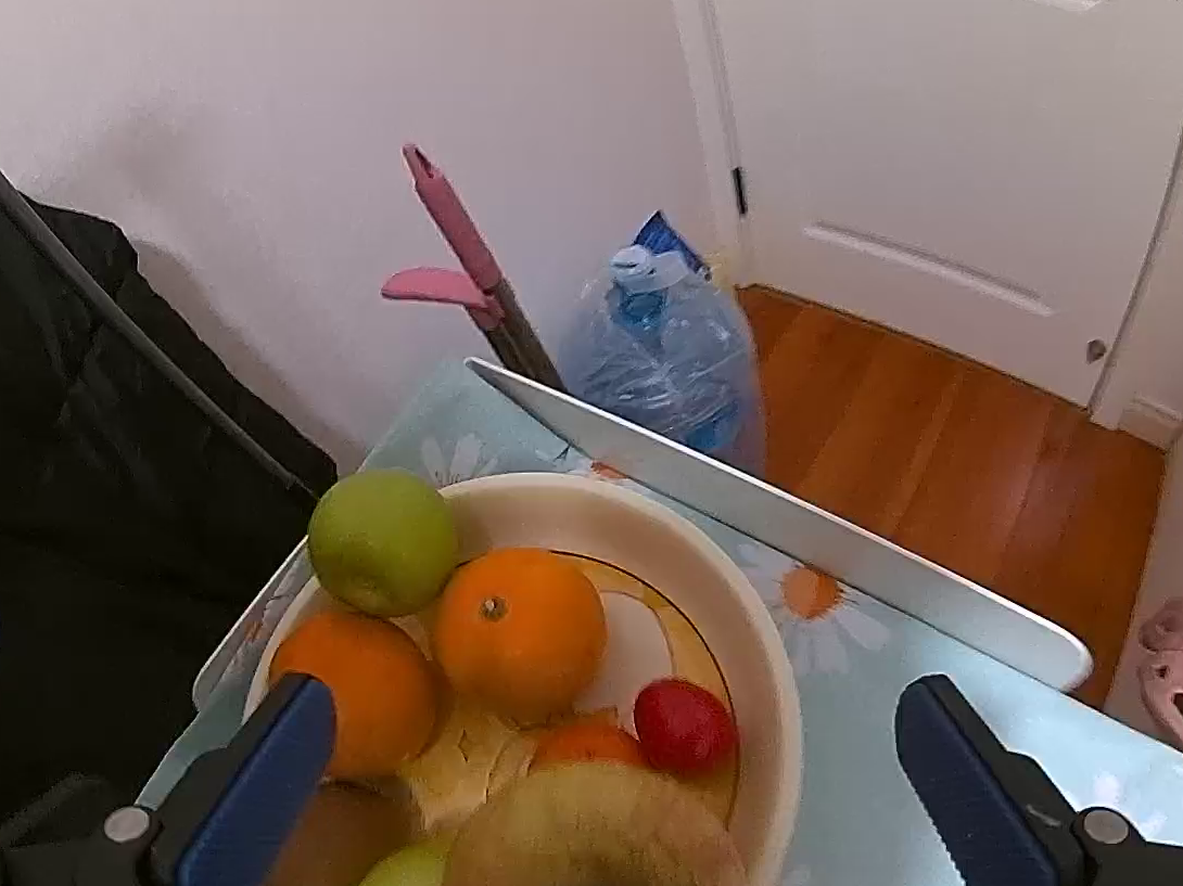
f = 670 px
Need to know the nearer one: the red fruit located at (684, 726) or the bowl located at (648, 559). The red fruit
Width across the round orange citrus fruit located at (521, 632), please. I need it in cm. No need to be exact. 6 cm
Tell me if the red fruit located at (684, 726) is wider than 5.2 cm. (Y/N) N
I'd like to know the distance between the round orange citrus fruit located at (521, 632) and the red fruit located at (684, 726). I need it in cm. No need to be exact. 6 cm
